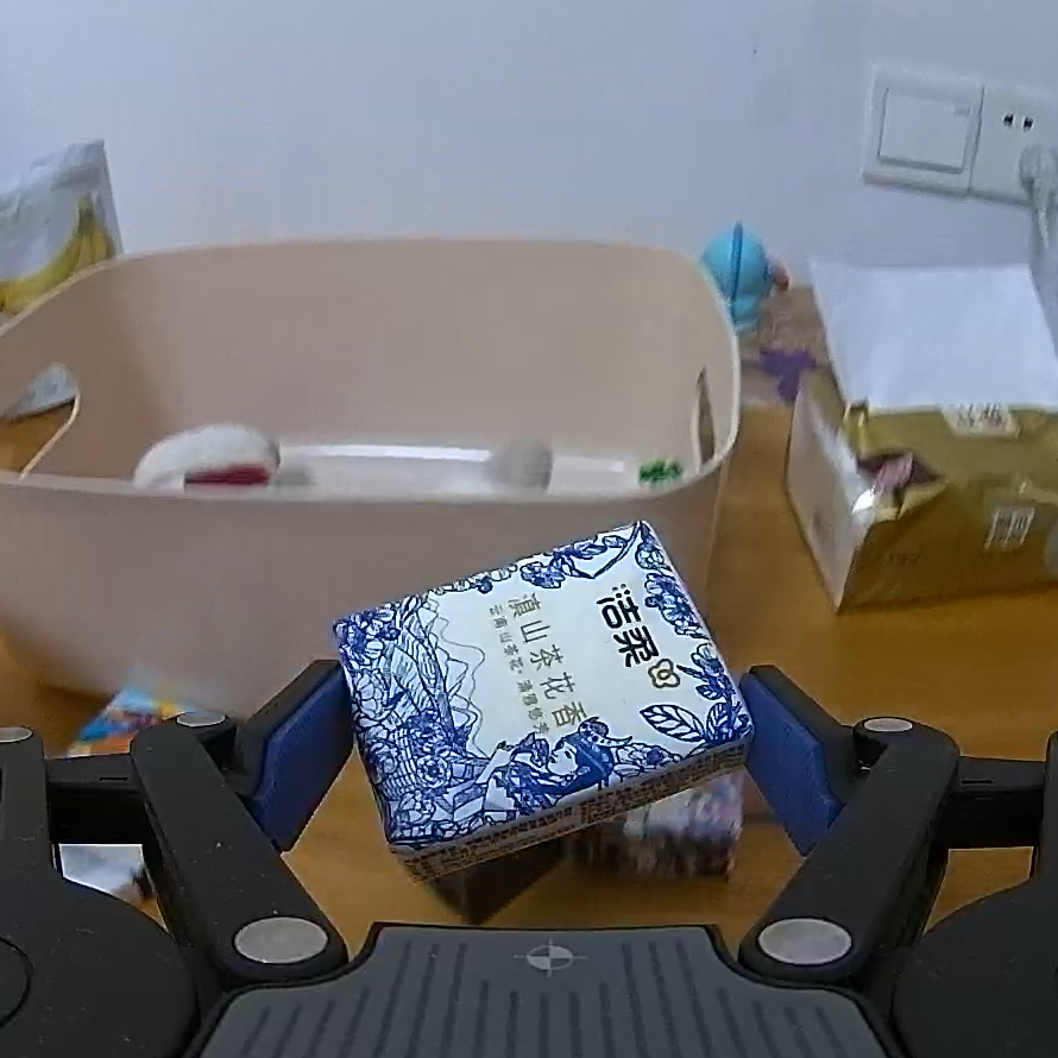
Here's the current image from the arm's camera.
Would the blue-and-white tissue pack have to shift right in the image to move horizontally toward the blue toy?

yes

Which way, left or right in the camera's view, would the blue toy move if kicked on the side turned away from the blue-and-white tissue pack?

left

